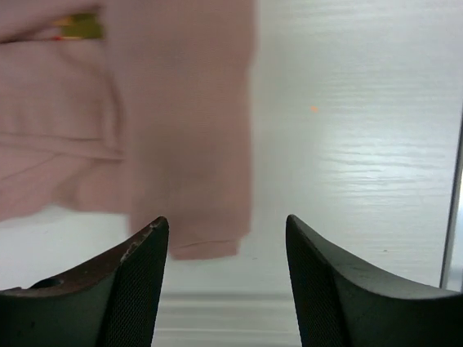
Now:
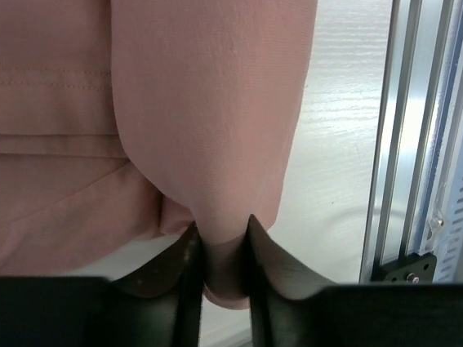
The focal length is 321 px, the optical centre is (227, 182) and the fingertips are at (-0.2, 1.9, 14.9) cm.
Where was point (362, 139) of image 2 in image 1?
[428, 189]
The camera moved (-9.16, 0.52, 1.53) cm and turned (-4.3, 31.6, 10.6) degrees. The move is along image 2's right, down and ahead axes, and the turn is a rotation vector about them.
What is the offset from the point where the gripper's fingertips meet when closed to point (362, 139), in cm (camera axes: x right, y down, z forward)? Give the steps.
Match in image 1: (428, 189)
Lens distortion: small
Without the rotation = (428, 189) rotated by (4.3, -31.6, -10.6) degrees = (227, 149)
Disparity in x = 227 - 362 = -135 px
Pixels from centre = 227 - 227 = 0 px
Depth = (focal length × move right - pixels from centre × move ahead) / disparity = (321 × (-9.16) - 0 × 1.53) / (-135) = (-2940.36 - 0) / (-135) = -2940.36 / (-135) = 21.8 cm
Right of the camera ≈ 9.3 cm
Down from the camera ≈ -3.0 cm
From the fingertips = (right, down, depth) - fingertips = (9.3, -3.0, 21.8) - (-0.2, 1.9, 14.9) = (9.5, -4.9, 6.9) cm
Between the fingers? no
